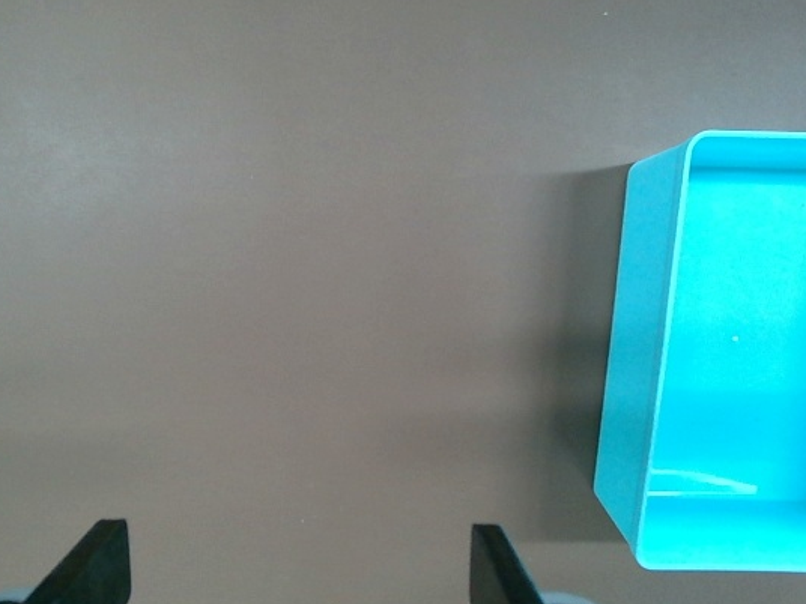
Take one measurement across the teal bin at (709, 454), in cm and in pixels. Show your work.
Physical span ≈ 31.8 cm
Edges: (707, 131), (707, 568)
Span in pixels = 568 − 131 = 437 px
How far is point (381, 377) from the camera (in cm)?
51.5
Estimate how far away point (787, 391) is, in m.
0.52
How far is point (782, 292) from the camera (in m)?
0.50
